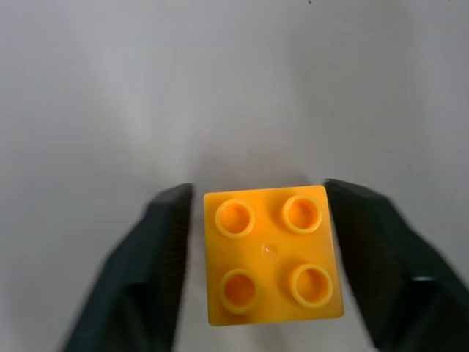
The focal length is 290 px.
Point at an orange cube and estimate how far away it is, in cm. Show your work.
Position in the image: (272, 273)
Edge pixels: (266, 189), (276, 321)
Size in the image = sqrt((276 - 266)^2 + (321 - 189)^2) = 132 px
Actual size: about 3.5 cm
Depth = focal length * actual size / size in the image = 290 * 3.5 / 132 = 7.7 cm
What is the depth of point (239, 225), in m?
0.08
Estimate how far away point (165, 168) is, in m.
0.11
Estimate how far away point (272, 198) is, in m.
0.08
